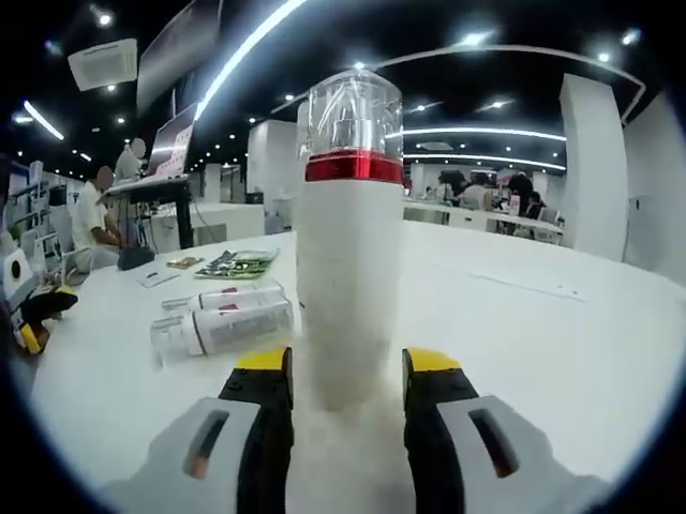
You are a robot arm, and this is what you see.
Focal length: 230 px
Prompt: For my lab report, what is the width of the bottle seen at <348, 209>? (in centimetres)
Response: approximately 4.7 cm

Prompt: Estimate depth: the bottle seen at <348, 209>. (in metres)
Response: approximately 0.088 m

